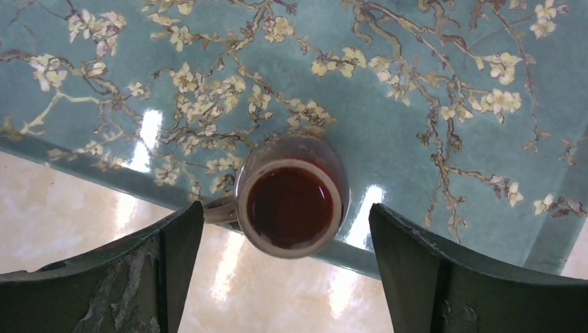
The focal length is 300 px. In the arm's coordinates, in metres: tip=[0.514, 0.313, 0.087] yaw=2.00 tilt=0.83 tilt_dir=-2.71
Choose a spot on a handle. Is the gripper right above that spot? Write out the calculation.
Handle: at (221, 208)
Spot straight below the gripper: (286, 209)
Gap right in the image ≈ -0.039 m
Gap up in the image ≈ -0.004 m
Image right, in the arm's axes = (cos(yaw), sin(yaw)) = (cos(2.00), sin(2.00)) = (-0.416, 0.909)
Image up, in the arm's axes = (-sin(yaw), cos(yaw)) = (-0.909, -0.416)
Move = gap right * image right + gap up * image up = -0.039 * (-0.416, 0.909) + (-0.004) * (-0.909, -0.416) = (0.020, -0.034) m
Goal = tip + move = (0.514, 0.313) + (0.020, -0.034) = (0.534, 0.279) m
Distance to move = sqrt(0.020^2 + (-0.034)^2) = 0.039 m
Lined up (within 0.02 m)? 0.039 >= 0.02, so no
